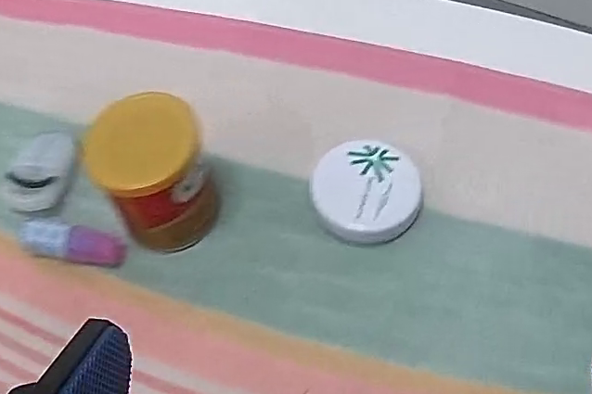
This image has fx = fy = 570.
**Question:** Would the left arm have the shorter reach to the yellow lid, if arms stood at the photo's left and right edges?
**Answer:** Yes.

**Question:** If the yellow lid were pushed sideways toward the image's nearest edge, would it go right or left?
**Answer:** Left.

